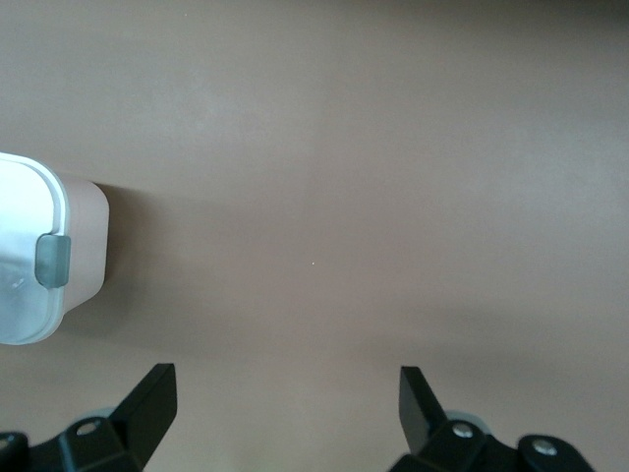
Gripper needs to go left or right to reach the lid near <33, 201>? Left
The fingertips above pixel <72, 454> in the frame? Yes
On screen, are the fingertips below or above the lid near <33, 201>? Below
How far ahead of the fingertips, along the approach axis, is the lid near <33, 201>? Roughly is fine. 29cm
